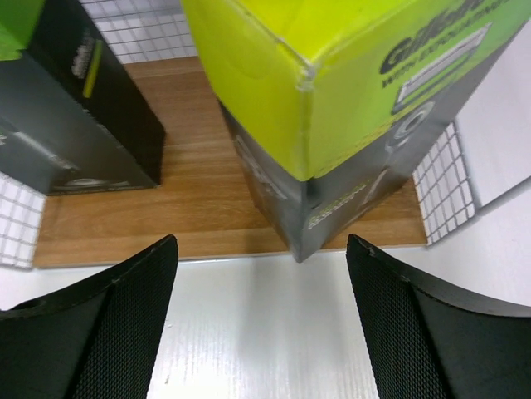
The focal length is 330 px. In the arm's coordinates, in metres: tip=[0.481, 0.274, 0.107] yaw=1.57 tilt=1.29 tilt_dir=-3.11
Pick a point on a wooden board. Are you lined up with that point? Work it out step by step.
Wooden board: pixel (202, 204)
Going straight down, the gripper lands at: (274, 281)
Offset right in the picture ≈ -0.053 m
Offset up in the picture ≈ 0.055 m
Picture right, in the arm's axes = (cos(yaw), sin(yaw)) = (cos(1.57), sin(1.57)) = (0.001, 1.000)
Picture up, in the arm's axes = (-sin(yaw), cos(yaw)) = (-1.000, 0.001)
Move = offset right * picture right + offset up * picture up = -0.053 * (0.001, 1.000) + 0.055 * (-1.000, 0.001) = (-0.055, -0.053) m
New position = tip + move = (0.481, 0.274) + (-0.055, -0.053) = (0.426, 0.221) m
Distance to move = sqrt((-0.055)^2 + (-0.053)^2) = 0.076 m
Lined up (within 0.02 m)? 0.076 >= 0.02, so no
